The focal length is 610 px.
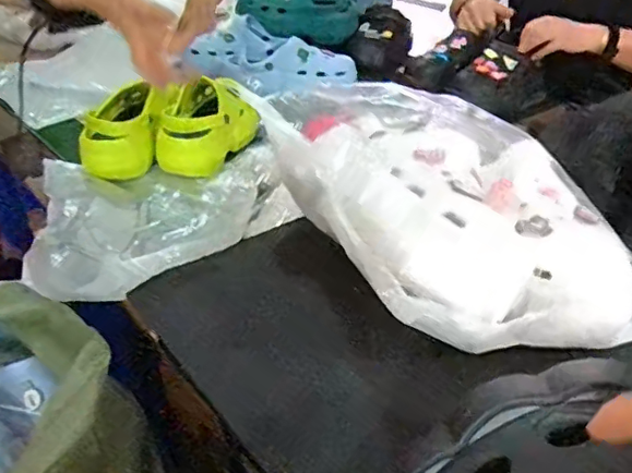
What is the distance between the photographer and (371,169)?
1.637ft

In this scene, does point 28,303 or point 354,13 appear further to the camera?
point 354,13

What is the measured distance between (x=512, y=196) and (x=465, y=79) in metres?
0.678

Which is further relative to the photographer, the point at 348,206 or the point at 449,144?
the point at 449,144

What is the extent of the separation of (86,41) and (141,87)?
0.466 m

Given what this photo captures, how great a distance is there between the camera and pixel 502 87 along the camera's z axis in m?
1.101

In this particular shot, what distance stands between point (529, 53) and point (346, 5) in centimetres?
38.3

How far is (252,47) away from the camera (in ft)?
4.090

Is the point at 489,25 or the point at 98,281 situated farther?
the point at 489,25

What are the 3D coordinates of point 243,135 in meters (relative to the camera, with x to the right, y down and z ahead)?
(-0.118, -0.165, 0.997)

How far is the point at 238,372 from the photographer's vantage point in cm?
54.3

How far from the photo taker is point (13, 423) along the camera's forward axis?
565 mm

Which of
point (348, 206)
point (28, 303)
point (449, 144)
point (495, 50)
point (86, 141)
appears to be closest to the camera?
point (348, 206)

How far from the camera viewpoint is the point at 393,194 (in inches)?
17.58

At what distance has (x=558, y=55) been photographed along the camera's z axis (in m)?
1.172

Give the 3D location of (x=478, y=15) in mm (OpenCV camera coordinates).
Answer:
(332, -453, 1276)

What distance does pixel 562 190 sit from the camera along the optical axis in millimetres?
516

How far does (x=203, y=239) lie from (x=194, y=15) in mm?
791

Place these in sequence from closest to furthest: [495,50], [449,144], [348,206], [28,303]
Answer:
[348,206] → [449,144] → [28,303] → [495,50]

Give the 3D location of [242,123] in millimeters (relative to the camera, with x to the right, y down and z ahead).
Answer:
(-118, -182, 982)

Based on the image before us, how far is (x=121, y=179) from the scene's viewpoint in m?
0.892

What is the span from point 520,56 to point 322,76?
37.1 cm

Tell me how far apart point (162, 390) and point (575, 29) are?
103.2 cm
